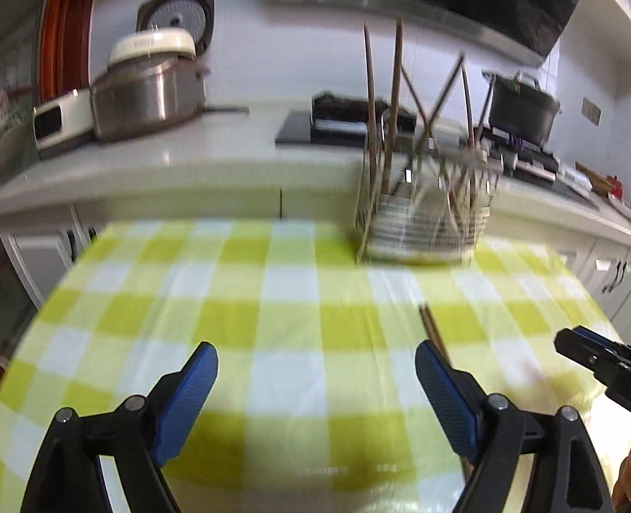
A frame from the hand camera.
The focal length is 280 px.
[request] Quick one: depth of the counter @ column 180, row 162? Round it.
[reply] Approx. 0.32 metres
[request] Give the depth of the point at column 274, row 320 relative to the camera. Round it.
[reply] Approx. 0.25 metres
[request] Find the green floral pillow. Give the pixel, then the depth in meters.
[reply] Can't see any green floral pillow
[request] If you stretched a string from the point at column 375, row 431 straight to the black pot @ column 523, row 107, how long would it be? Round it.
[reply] Approx. 0.75 metres
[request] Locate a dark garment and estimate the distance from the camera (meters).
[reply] Dark garment not visible
